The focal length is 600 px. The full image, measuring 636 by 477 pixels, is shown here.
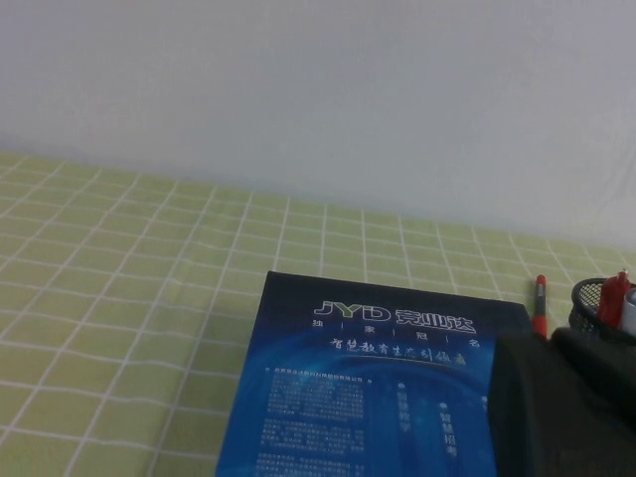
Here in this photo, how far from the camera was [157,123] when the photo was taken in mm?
738

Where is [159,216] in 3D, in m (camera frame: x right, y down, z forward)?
(-0.172, -0.035, 0.681)

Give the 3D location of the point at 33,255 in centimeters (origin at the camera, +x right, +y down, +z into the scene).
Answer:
(-26.4, 0.9, 57.5)

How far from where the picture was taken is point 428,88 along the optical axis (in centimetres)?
70.0

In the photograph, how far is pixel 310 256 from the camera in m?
0.648

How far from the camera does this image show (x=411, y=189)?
0.771 m

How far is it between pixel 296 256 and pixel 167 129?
24.4 cm

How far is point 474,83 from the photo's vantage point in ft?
2.297

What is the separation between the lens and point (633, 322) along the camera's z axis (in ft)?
1.293

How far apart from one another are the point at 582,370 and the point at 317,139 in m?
0.659

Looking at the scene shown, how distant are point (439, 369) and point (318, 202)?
1.338ft

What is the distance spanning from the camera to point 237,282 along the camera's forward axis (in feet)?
1.902

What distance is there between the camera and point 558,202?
2.541 ft

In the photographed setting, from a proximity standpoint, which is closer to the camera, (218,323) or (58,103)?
(218,323)

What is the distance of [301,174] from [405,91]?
0.163 meters

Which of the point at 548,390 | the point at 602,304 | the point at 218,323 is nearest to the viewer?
the point at 548,390

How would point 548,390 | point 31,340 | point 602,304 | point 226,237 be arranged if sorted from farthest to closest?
point 226,237
point 31,340
point 602,304
point 548,390

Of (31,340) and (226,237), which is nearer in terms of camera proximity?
(31,340)

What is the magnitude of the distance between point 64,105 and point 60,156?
69 mm

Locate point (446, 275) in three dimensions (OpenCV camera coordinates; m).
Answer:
(0.146, 0.032, 0.653)

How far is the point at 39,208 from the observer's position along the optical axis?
66.0 centimetres

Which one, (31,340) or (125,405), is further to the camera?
(31,340)

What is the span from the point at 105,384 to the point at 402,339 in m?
0.216
